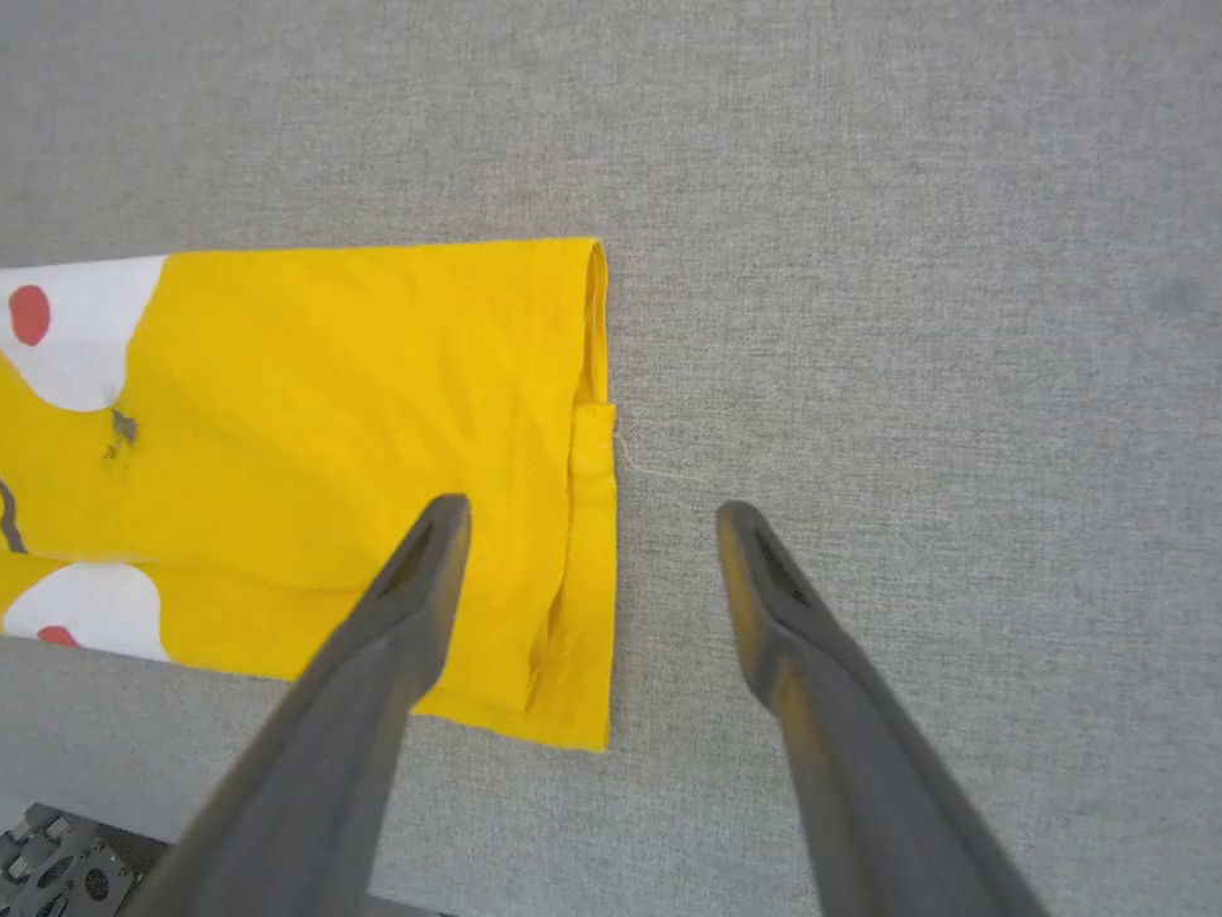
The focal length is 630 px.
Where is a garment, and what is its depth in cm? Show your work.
Position in the image: (112, 456)
Edges: (183, 254), (183, 664)
Span in the image = 664 - 254 = 410 px
Actual span ≈ 12.7 cm
Depth = focal length · actual span / span in the image = 630 · 12.7 / 410 = 19.5 cm
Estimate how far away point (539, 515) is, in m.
0.162
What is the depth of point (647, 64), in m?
0.176
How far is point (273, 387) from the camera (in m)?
0.181
